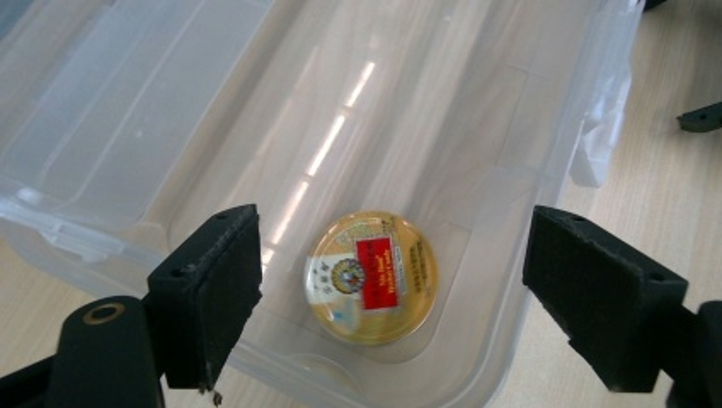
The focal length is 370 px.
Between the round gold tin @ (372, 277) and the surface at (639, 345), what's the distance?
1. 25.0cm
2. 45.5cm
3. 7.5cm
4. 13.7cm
4
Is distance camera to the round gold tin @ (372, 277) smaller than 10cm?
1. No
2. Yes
1
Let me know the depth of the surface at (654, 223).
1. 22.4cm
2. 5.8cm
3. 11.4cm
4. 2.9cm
1
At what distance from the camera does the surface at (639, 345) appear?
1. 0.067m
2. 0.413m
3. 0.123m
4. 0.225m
1
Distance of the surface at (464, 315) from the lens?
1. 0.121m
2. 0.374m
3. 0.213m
3
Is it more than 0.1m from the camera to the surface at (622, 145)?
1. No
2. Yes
2
